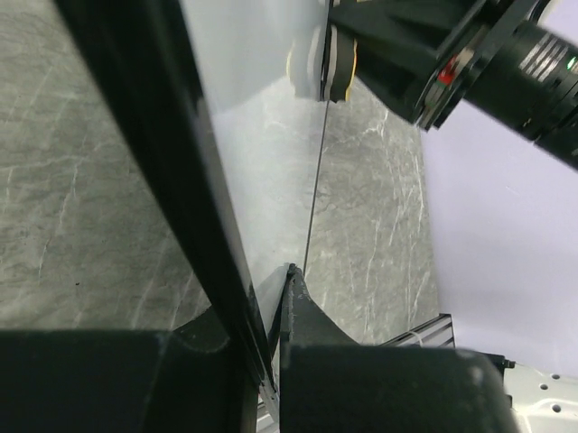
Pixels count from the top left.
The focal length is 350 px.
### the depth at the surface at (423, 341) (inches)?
The camera is 23.7 inches from the surface at (423, 341).

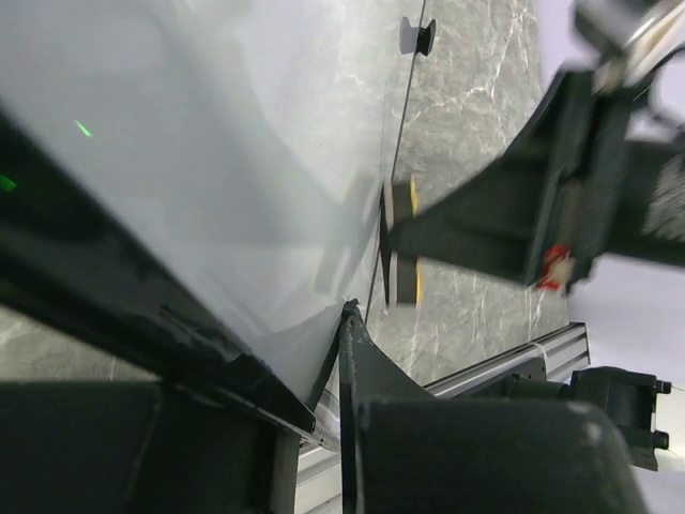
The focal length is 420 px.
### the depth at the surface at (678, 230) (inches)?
The camera is 6.6 inches from the surface at (678, 230).

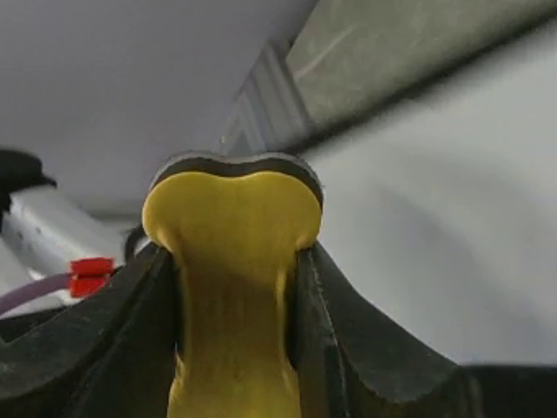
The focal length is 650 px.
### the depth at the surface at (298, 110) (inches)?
The camera is 24.7 inches from the surface at (298, 110).

